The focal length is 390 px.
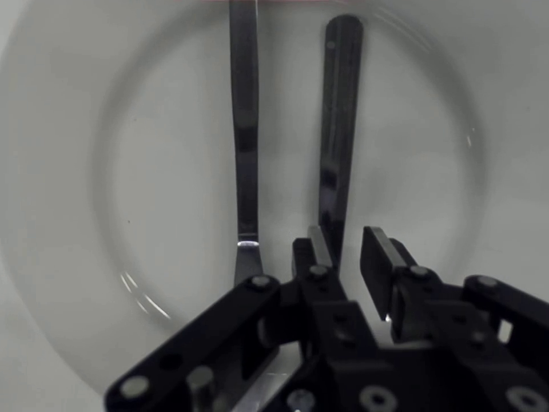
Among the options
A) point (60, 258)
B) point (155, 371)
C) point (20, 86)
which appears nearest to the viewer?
point (155, 371)

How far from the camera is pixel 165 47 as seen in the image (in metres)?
0.171

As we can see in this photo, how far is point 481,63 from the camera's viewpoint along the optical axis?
0.165 meters

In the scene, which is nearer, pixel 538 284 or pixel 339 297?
pixel 339 297

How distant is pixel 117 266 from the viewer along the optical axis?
19.1 centimetres

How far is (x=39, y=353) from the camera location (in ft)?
0.682

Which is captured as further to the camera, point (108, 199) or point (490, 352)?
point (108, 199)

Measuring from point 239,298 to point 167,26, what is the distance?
4.87 inches

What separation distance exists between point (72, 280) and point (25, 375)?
7.3 centimetres

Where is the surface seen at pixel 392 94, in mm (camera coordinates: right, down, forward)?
(52, -49, 175)

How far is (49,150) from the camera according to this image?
173 millimetres

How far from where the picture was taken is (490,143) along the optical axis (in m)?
0.173

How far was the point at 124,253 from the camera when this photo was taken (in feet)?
0.626

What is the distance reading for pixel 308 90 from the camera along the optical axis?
6.91 inches

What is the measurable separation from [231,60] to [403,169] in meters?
0.090

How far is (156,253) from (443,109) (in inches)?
5.87

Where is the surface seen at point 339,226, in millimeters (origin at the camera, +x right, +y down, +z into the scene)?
(29, 9, 177)

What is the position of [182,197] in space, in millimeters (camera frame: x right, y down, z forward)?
(-44, -4, 186)

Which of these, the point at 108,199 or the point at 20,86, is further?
the point at 108,199

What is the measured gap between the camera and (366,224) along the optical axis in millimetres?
185

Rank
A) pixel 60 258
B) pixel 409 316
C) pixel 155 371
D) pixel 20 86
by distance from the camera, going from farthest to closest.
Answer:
pixel 60 258
pixel 20 86
pixel 409 316
pixel 155 371

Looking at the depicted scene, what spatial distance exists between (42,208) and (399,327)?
16.0 cm

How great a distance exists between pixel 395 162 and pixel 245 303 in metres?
0.107
